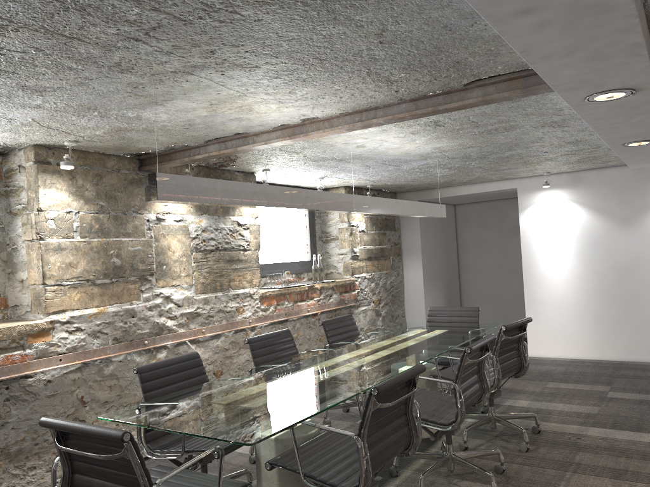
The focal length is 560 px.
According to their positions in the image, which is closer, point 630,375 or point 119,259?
point 119,259

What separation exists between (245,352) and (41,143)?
2.37 m

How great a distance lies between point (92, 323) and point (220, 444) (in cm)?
143

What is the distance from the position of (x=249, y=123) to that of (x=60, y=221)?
1371mm

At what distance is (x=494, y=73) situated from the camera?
2.58m

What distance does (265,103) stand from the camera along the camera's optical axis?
2847 millimetres

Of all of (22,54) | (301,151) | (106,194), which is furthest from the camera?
(301,151)

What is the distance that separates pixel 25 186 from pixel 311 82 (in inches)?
81.7

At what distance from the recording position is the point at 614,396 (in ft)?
15.9

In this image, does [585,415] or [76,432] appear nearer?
[76,432]

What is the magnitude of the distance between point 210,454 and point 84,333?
4.05 feet

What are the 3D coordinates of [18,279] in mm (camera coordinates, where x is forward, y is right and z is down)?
(3566, -1940, 231)

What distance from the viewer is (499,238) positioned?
8.27 meters

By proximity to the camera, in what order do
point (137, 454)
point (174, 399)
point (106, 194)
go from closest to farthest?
point (137, 454)
point (174, 399)
point (106, 194)

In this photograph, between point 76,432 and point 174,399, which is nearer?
point 76,432

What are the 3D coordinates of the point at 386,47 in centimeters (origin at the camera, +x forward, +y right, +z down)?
(216, 24, -75)

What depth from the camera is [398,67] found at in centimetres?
240

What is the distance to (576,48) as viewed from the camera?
190 cm

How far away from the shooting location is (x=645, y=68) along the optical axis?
218 cm

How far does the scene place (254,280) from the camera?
16.6ft

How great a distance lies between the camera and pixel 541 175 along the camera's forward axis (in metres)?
6.63

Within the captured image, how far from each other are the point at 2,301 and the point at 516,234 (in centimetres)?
665

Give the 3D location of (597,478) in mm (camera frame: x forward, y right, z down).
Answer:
(3210, 1555, 1341)
